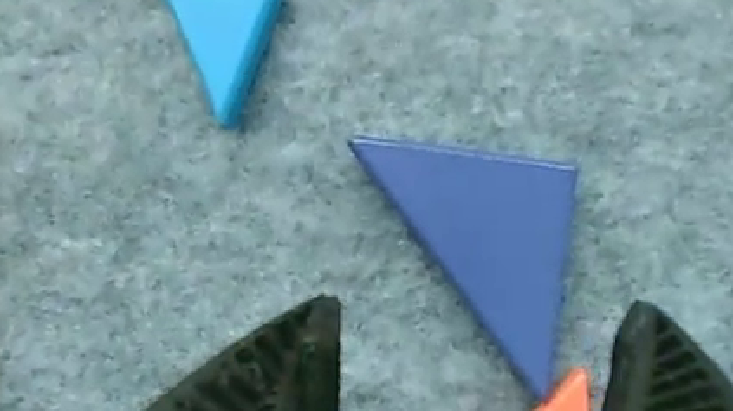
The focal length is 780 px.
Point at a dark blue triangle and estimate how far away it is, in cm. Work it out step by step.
Pixel: (489, 215)
Opposite edges: (445, 271), (576, 171)
Span in the image = √((576 - 445)² + (271 - 171)²) = 165 px
Physical span ≈ 3.3 cm
Depth = focal length × physical span / span in the image = 780 × 3.3 / 165 = 15.6 cm
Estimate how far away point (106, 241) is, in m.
0.174
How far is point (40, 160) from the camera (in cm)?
17.6
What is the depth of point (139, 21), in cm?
17.7
